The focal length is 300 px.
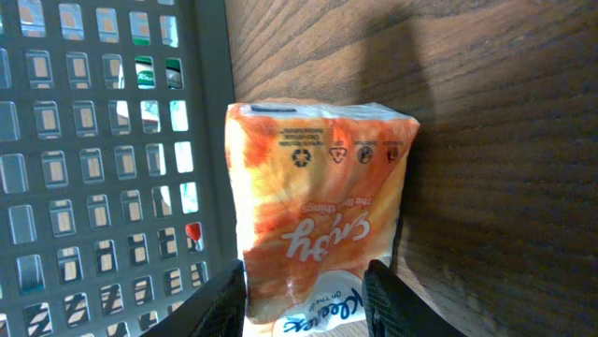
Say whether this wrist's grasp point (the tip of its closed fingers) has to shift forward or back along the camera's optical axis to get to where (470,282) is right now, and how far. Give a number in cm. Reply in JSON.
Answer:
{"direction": "back", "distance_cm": 1.7}

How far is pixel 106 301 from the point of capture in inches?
9.27

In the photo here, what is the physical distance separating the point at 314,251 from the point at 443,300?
0.132 feet

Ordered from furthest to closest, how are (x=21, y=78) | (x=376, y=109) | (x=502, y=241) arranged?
(x=21, y=78) > (x=376, y=109) > (x=502, y=241)

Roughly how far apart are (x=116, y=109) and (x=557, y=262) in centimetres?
27.2

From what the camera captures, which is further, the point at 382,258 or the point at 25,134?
the point at 25,134

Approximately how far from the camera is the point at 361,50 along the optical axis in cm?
10.7

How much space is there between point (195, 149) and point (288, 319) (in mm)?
209

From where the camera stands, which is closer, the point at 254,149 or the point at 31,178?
the point at 254,149

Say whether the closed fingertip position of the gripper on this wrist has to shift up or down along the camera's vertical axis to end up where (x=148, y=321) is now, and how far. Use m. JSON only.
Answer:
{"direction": "down", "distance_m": 0.094}

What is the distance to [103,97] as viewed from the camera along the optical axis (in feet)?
0.76

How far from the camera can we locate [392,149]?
8.2 centimetres

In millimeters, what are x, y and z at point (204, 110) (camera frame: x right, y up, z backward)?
(-88, 52, -274)

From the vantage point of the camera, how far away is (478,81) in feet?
0.23

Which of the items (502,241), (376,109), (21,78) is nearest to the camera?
(502,241)

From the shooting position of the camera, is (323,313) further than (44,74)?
No

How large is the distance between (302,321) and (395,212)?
0.143ft

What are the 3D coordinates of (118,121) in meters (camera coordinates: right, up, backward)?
(-0.144, 0.037, -0.237)

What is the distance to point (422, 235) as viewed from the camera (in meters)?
0.09

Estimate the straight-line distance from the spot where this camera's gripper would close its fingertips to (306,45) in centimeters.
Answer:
10.4

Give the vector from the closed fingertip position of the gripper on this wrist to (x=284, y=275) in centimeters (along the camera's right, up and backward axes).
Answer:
(-0.4, 0.4, 1.0)

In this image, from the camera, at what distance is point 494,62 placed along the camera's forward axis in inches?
2.58

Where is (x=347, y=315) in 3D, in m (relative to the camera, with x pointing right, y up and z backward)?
(0.015, -0.047, -0.097)

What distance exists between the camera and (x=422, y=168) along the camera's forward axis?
0.09 meters

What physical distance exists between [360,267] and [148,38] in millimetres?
252

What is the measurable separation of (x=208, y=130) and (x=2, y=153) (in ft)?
0.46

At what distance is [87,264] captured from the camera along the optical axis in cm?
22.8
